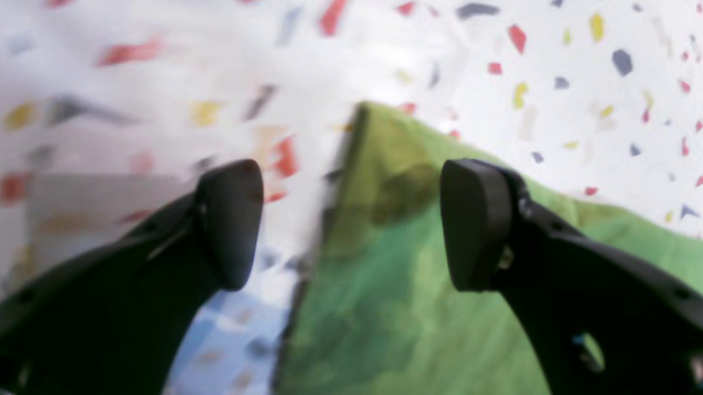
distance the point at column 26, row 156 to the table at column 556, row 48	218 mm
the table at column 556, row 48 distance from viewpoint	144 mm
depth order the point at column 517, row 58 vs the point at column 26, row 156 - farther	the point at column 517, row 58
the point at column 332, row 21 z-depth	120 mm
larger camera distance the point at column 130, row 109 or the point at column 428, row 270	the point at column 428, row 270
